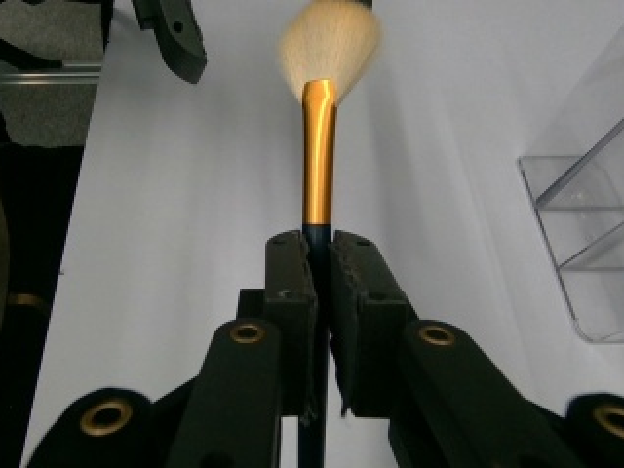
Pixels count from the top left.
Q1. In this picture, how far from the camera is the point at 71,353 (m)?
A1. 0.211 metres

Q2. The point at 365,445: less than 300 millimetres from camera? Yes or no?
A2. Yes

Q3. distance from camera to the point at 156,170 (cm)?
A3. 27.0 centimetres

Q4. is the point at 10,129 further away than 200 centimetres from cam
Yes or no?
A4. No

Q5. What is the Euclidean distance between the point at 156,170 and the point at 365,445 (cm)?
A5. 20.2 centimetres

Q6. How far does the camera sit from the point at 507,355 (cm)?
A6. 23.2 centimetres

